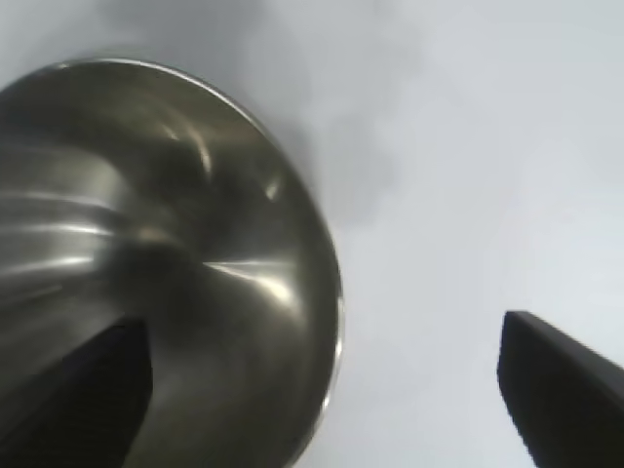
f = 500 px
- From where this photo was taken, how far away is the spot at <461, 67>?
- That's 0.264 m.
- From where this photo was taken, how far away is the spot at <425, 36>?
- That's 0.267 m.
- From where this photo was taken, how far away is the spot at <600, 108>?
- That's 0.255 m.
- From where this photo was taken, how far away is the spot at <452, 288>?
- That's 0.270 m.
- From where this photo was taken, how far away is the spot at <382, 214>?
- That's 0.274 m.
- From where this photo was taken, how far away is the spot at <557, 174>?
- That's 0.259 m.
